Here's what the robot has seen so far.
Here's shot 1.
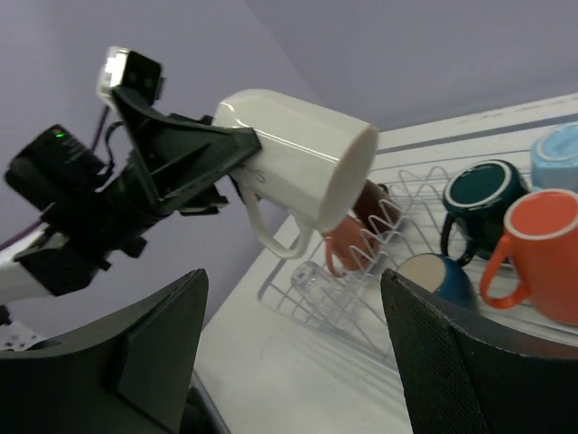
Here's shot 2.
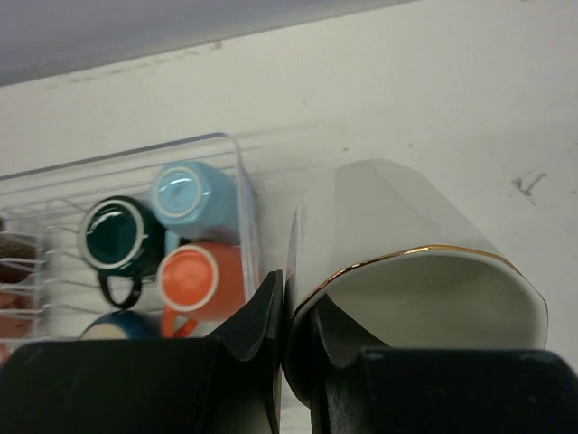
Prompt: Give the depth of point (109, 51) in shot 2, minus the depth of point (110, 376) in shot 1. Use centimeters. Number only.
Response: 48.3

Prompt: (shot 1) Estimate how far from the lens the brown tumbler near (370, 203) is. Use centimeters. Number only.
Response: 54.9

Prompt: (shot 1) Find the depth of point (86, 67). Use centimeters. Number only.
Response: 69.9

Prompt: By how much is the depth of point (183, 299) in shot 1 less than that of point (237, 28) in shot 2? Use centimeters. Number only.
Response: 39.6

